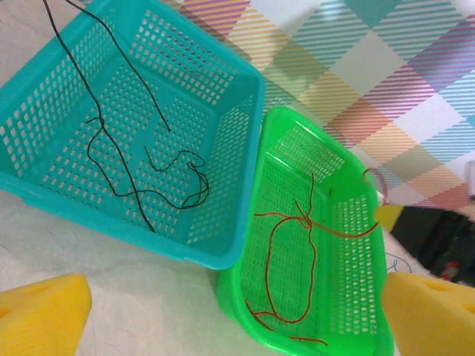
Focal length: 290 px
Find a teal basket. Give the pixel, then the depth in cm.
x=256, y=93, 47 centimetres
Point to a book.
can't see any book
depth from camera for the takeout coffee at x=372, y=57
takeout coffee not found
